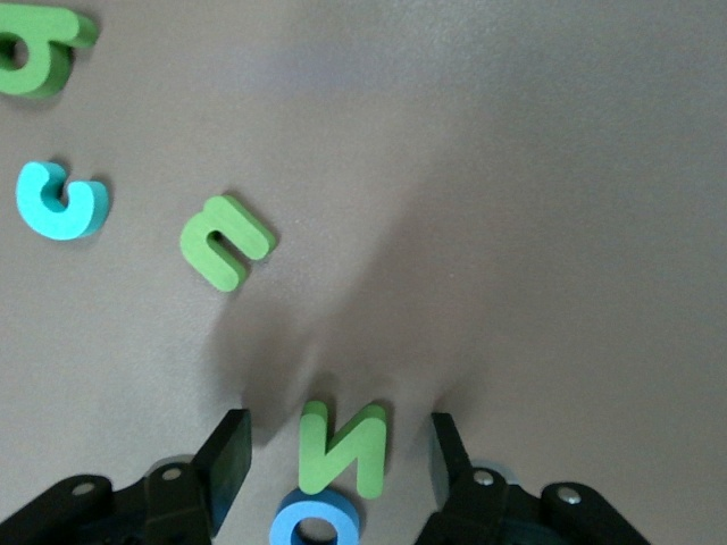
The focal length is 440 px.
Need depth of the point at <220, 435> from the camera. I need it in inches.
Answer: approx. 5.3 in
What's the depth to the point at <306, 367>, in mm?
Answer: approx. 152 mm
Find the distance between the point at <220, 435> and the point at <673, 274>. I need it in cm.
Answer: approx. 15.2 cm
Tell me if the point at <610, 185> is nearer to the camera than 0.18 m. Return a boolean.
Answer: true
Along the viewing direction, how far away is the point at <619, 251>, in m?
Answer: approx. 0.140 m
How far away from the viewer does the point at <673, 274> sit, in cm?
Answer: approx. 14.1 cm
